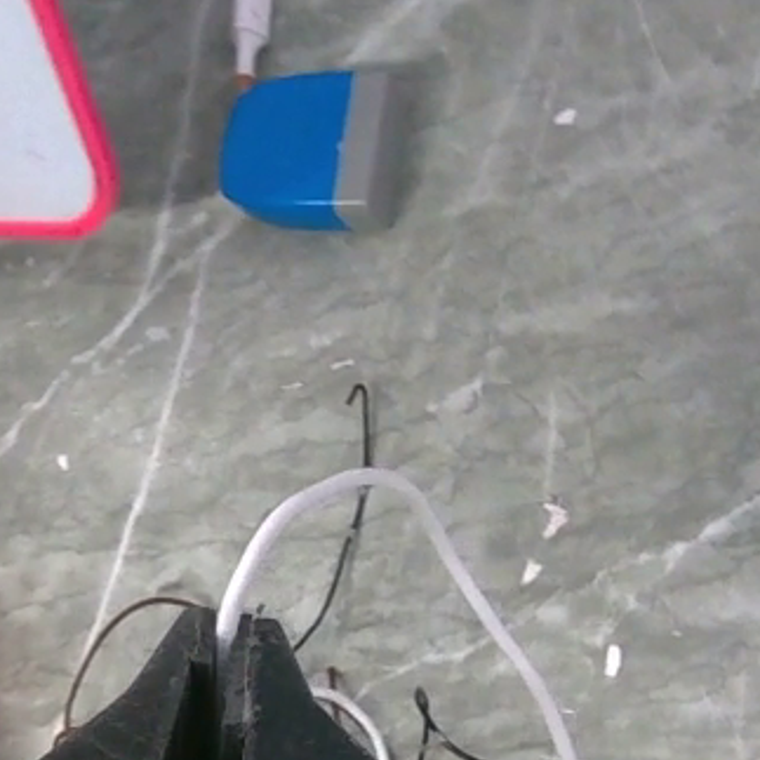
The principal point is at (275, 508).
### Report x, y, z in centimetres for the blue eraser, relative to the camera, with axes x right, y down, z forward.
1.2, -11.2, 29.8

